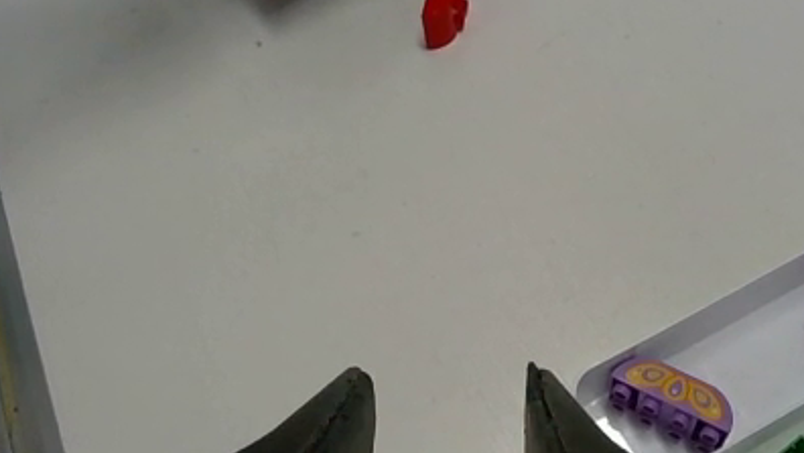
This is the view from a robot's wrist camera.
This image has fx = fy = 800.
If the white tray near <762, 346> is the target, which direction of camera turn would correct the aim, right or left?
=> right
To grab the white tray near <762, 346>, should the gripper move toward the right or left side of the image?
=> right
